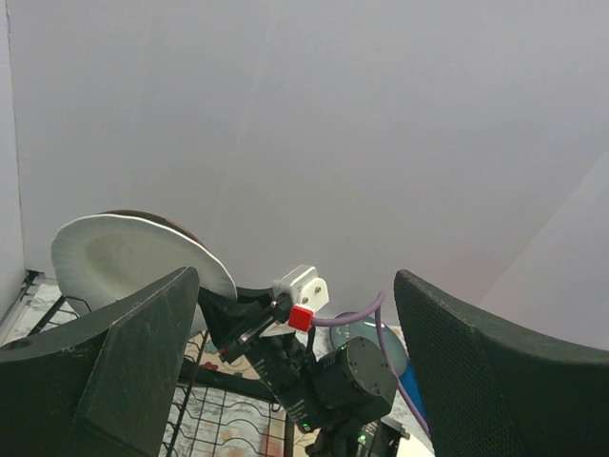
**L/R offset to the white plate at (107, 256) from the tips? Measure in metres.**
left 0.230 metres

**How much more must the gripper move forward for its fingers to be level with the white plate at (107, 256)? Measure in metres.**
0.181 metres

